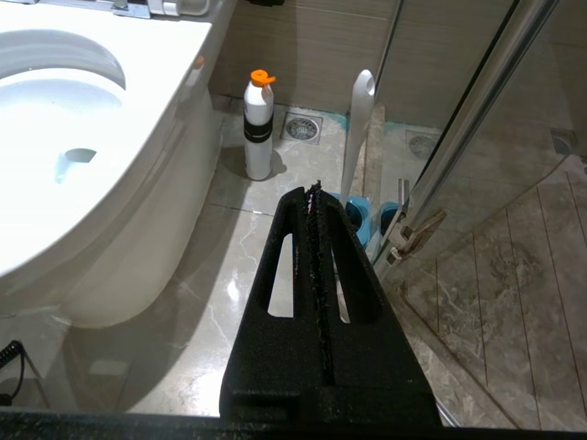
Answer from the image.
What's the distance from my viewpoint to the orange cap near (259,78)? Measure in cm. Number only. Answer: 69.3
From where this photo was taken, how far away is the spot at pixel (326,55)? Measure in cm. Number only. Answer: 90.5
depth from camera for the brush near (358,123)
Measure in cm. Number only. Answer: 50.0
Going by depth from the camera, is the spot at pixel (62,201) the nearer one relative to the spot at pixel (498,341)? True or false? Answer: true
Give me the difference in range between the spot at pixel (489,381) and the spot at pixel (113,72), the first being farther. Measure in cm. Number only. Answer: 10.9
